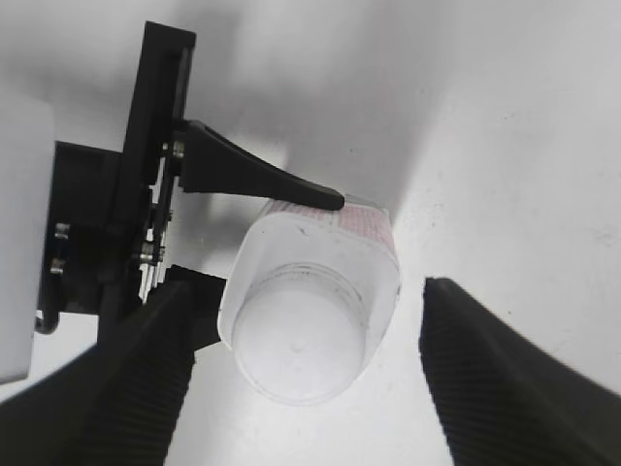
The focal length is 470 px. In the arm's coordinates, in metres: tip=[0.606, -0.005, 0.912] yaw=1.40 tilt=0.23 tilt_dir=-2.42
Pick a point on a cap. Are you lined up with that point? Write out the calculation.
Cap: at (302, 334)
Spot straight below the gripper: (315, 293)
Gap right in the picture: about -0.003 m
Gap up in the picture: about -0.011 m
Picture right, in the arm's axes = (cos(yaw), sin(yaw)) = (cos(1.40), sin(1.40)) = (0.170, 0.985)
Picture up, in the arm's axes = (-sin(yaw), cos(yaw)) = (-0.985, 0.170)
Move = gap right * picture right + gap up * picture up = -0.003 * (0.170, 0.985) + (-0.011) * (-0.985, 0.170) = (0.010, -0.005) m
New position = tip + move = (0.606, -0.005) + (0.010, -0.005) = (0.616, -0.010) m
Length of the move = sqrt(0.010^2 + (-0.005)^2) = 0.011 m
Lined up (within 0.02 m)? 0.011 < 0.02, so yes
